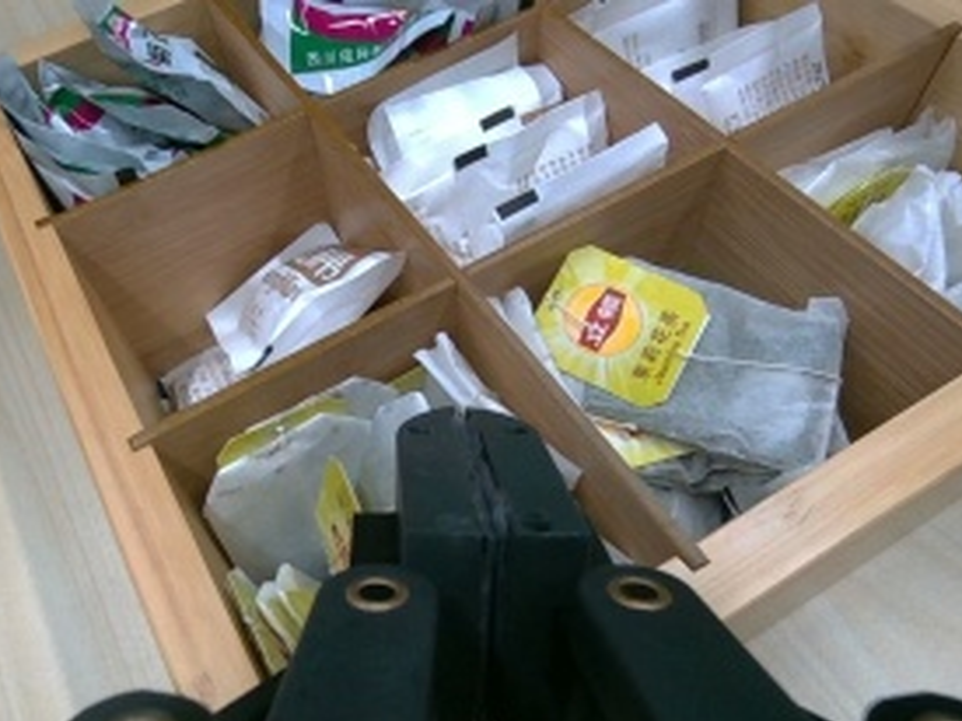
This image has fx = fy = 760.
The real width of the yellow packet located at x=620, y=320 is roughly 3.1cm.
